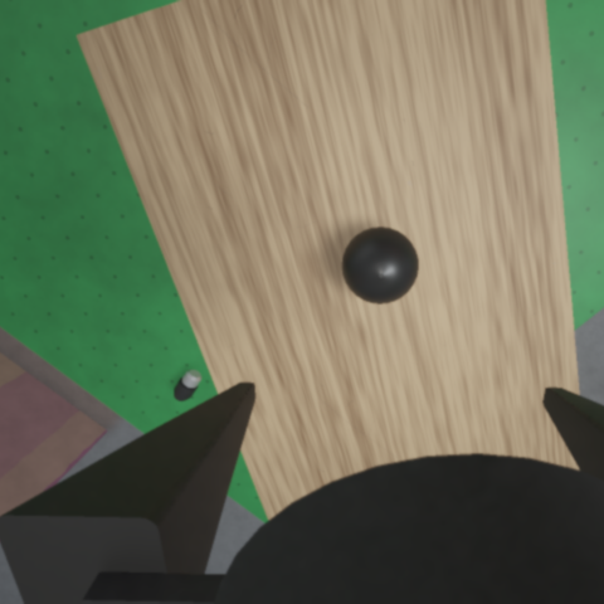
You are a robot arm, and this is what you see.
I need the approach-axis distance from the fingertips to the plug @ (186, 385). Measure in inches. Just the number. 9.0
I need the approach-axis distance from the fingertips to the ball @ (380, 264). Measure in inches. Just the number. 7.1
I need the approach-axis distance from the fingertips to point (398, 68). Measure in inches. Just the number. 9.8
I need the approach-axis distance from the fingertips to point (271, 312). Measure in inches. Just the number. 9.7
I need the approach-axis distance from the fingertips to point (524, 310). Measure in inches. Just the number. 9.4
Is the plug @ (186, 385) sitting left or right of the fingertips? left
